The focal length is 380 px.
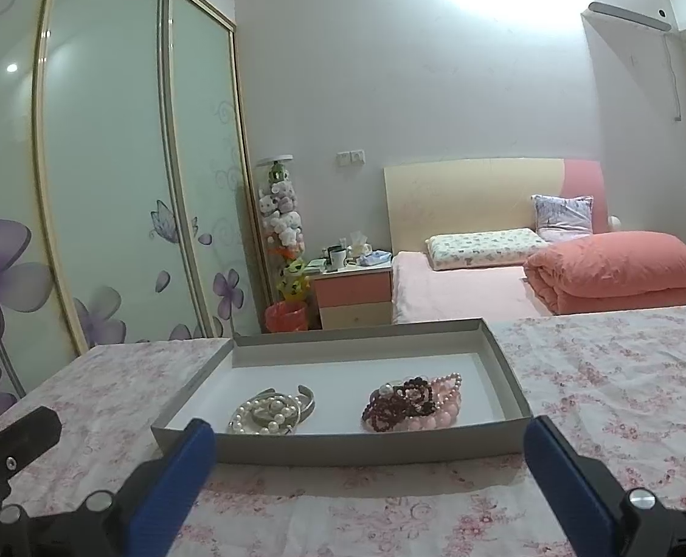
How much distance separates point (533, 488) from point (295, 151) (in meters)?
2.404

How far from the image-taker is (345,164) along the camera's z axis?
232.9 cm

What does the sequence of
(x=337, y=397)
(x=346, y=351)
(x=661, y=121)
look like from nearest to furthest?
(x=337, y=397), (x=346, y=351), (x=661, y=121)

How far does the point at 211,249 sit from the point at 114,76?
103.3 cm

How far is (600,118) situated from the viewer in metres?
1.966

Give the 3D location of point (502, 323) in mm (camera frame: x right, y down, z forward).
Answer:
(222, 60, 486)

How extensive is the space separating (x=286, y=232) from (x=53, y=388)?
185.8 cm

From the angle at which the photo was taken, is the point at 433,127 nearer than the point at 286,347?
No

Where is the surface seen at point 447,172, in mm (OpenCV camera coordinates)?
(633, -665, 2196)

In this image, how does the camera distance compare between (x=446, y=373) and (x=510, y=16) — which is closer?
(x=446, y=373)

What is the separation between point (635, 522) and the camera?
0.149ft

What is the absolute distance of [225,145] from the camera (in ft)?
6.963

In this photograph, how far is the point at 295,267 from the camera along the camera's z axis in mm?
2315

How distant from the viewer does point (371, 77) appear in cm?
217.2

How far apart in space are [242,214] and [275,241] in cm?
27.6

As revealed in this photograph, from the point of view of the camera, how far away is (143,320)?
1.313 meters

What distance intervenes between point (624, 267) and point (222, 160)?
2.085 metres

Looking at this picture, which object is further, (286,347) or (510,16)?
(510,16)

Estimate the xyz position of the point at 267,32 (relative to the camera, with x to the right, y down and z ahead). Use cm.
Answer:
(-55.0, -173.6, 217.5)

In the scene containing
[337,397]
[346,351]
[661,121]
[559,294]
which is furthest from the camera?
[661,121]

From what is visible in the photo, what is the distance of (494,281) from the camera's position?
63.74 inches

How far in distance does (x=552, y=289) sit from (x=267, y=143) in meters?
1.935

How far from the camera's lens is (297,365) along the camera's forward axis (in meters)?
0.453
